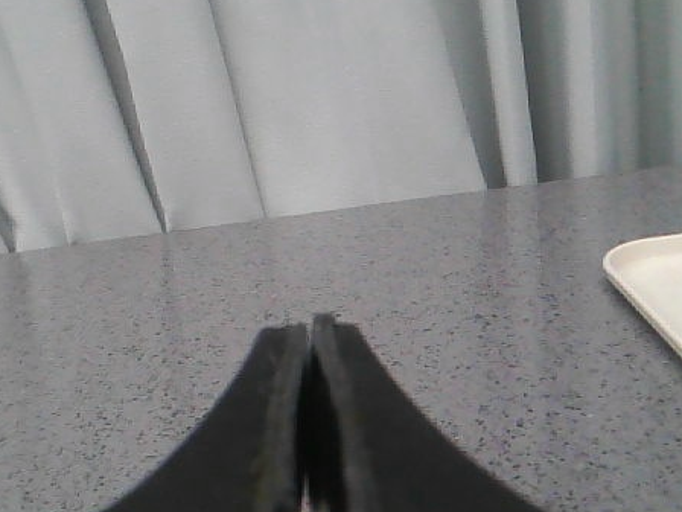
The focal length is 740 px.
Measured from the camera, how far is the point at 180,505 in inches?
2.74

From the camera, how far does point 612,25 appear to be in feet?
2.03

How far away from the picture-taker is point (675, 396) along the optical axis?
0.31 metres

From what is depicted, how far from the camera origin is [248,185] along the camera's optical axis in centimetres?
63.9

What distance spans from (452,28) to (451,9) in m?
0.01

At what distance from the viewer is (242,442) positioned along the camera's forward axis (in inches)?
3.26

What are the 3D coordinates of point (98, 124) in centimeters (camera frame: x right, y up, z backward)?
(-20.4, 11.0, -61.4)

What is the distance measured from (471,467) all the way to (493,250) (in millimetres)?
431

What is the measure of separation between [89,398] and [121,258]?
23.0cm

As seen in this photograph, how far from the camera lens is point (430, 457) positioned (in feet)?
0.26

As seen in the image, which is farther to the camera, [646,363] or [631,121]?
[631,121]

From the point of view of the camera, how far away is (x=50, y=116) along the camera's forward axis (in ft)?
2.00

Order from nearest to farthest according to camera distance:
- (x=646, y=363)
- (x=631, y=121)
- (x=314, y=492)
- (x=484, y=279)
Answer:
(x=314, y=492)
(x=646, y=363)
(x=484, y=279)
(x=631, y=121)

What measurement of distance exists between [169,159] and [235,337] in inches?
9.91

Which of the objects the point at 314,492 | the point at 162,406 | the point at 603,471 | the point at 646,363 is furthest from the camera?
the point at 162,406

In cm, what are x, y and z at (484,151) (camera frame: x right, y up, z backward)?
(12.4, 9.0, -64.7)

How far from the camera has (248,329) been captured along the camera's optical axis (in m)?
0.43

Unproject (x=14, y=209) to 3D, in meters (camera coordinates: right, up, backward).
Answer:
(-0.291, 0.041, -0.655)

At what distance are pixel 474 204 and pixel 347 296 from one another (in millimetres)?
185

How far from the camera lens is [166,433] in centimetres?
33.9

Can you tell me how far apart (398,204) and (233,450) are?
0.56m

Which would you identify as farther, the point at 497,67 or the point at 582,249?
the point at 497,67
